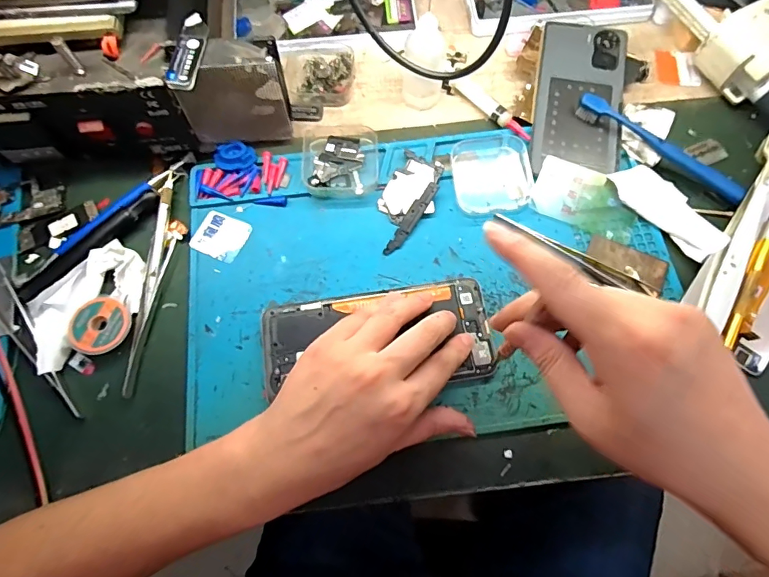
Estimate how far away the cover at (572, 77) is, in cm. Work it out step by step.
Opposite edges: (550, 21), (536, 174)
Real size ≈ 13.7 cm
Size in the image = √((550 - 536)² + (174 - 21)²) = 154 px
Focal length ≈ 460 px
Depth = focal length · real size / size in the image = 460 · 13.7 / 154 = 40.9 cm
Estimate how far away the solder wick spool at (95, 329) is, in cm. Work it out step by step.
Opposite edges: (68, 325), (131, 325)
Real size ≈ 4.7 cm
Size in the image = 131 - 68 = 63 px
Depth = focal length · real size / size in the image = 460 · 4.7 / 63 = 34.3 cm
